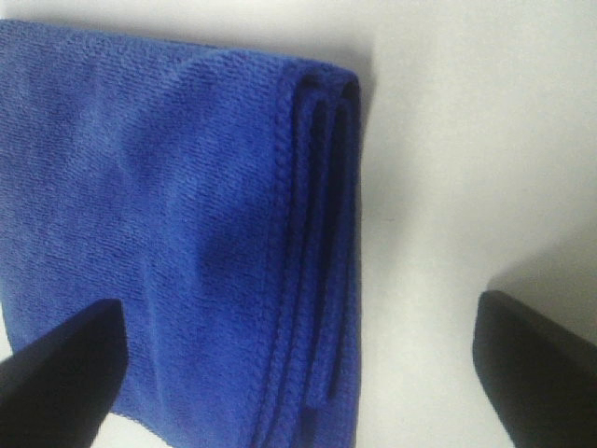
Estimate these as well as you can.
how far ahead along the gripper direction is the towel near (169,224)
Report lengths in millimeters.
37 mm.
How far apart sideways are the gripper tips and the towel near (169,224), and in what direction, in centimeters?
4.1 cm left.
